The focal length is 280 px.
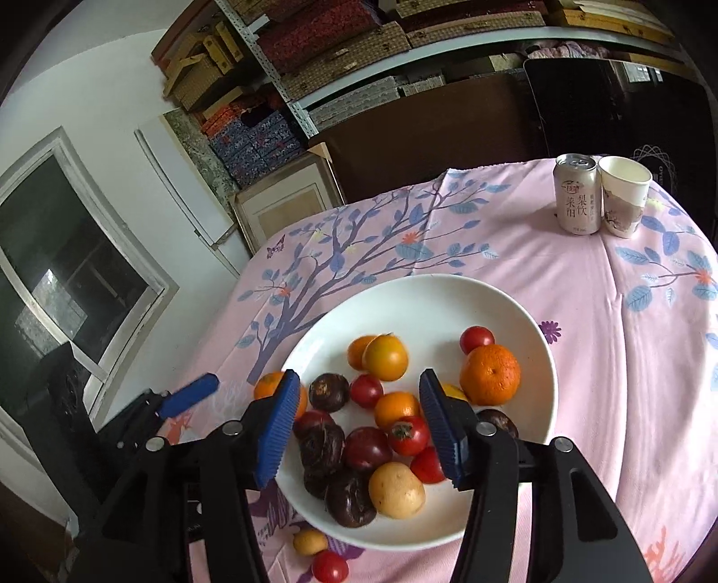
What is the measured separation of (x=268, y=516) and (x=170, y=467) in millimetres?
222

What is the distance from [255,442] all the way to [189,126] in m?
1.73

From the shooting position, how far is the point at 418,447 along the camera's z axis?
164 mm

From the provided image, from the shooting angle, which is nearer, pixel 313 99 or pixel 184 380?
pixel 184 380

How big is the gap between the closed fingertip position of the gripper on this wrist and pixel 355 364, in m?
0.13

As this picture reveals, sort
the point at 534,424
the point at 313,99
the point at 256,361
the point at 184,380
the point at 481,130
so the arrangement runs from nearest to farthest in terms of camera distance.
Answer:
the point at 534,424 < the point at 256,361 < the point at 184,380 < the point at 481,130 < the point at 313,99

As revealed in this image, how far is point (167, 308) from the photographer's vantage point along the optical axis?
1082mm

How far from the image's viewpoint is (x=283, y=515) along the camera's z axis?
0.657 feet

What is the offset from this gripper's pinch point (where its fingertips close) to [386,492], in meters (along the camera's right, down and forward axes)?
(0.015, 0.082, 0.017)

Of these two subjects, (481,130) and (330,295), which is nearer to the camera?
(330,295)

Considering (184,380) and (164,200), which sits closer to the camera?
(184,380)

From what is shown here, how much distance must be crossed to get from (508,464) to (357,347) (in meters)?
0.20

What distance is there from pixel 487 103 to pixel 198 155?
1428 mm

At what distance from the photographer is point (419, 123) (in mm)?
865

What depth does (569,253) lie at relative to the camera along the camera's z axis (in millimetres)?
250

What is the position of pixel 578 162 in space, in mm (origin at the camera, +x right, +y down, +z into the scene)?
(252, -167, 213)

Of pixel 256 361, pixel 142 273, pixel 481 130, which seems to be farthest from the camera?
pixel 142 273

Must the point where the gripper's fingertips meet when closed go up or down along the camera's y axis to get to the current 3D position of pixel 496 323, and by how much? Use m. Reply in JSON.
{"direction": "up", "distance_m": 0.021}

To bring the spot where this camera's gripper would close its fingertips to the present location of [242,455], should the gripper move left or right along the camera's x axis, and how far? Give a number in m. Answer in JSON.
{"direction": "left", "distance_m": 0.037}

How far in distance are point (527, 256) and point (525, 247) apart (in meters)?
0.02

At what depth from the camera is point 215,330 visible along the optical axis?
1.600 ft

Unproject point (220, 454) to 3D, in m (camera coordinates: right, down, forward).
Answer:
(-0.040, 0.042, 0.062)

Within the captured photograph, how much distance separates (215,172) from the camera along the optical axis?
1.28 metres

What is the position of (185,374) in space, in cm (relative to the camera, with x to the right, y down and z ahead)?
(-33.2, 12.9, 43.5)

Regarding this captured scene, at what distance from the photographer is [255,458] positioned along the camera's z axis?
67mm

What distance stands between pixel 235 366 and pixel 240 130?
1329mm

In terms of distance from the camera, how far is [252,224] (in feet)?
4.45
